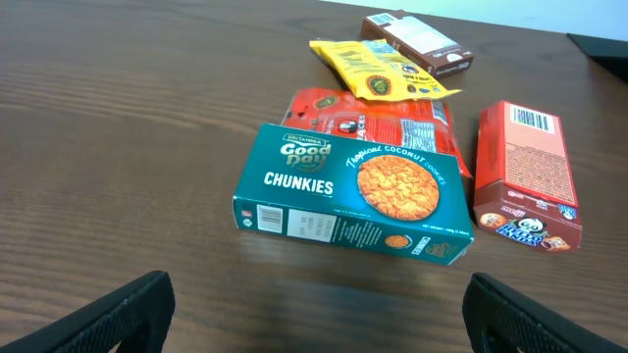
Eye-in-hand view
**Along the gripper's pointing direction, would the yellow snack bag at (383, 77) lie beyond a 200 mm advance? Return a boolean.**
True

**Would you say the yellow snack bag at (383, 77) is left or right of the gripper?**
right

